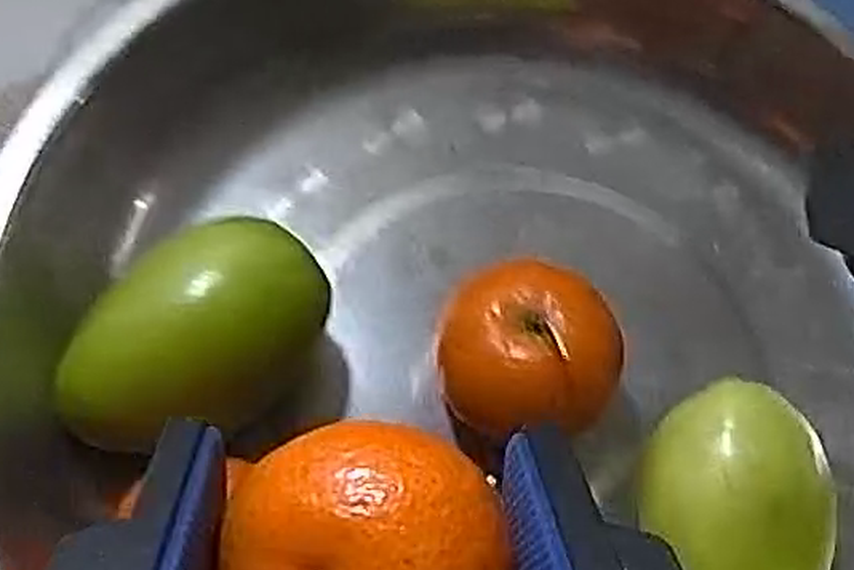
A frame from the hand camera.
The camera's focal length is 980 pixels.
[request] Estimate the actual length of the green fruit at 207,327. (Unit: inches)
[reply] 2
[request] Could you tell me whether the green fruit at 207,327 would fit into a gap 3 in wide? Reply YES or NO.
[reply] YES
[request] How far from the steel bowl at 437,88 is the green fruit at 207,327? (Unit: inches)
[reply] 4
